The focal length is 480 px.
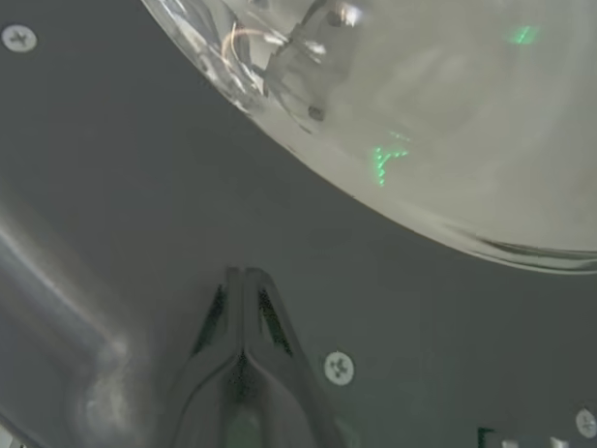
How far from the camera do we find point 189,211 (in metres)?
0.10

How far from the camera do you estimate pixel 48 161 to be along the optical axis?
0.09m

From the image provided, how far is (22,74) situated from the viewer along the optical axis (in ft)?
0.30

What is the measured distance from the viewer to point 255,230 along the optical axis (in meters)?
0.10

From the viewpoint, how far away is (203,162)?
10.2cm

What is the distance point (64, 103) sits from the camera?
0.09 metres

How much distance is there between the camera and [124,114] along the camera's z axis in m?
0.10

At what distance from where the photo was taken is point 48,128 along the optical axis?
9.0cm
